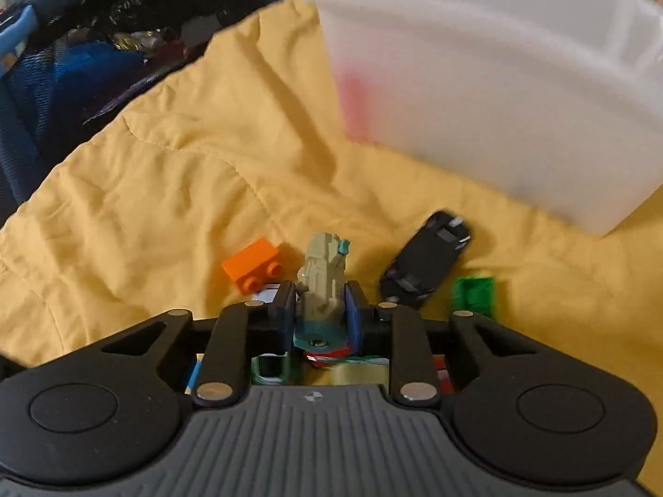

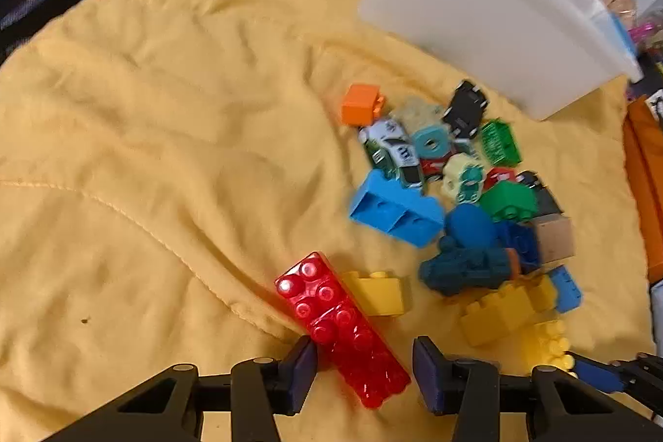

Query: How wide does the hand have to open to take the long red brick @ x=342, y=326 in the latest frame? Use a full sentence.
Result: In reality, the long red brick @ x=342, y=326 in the latest frame is 23 millimeters wide.
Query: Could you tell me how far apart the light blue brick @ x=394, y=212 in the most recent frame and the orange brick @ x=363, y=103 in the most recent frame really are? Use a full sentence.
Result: The vector from the light blue brick @ x=394, y=212 in the most recent frame to the orange brick @ x=363, y=103 in the most recent frame has a length of 73 millimeters.
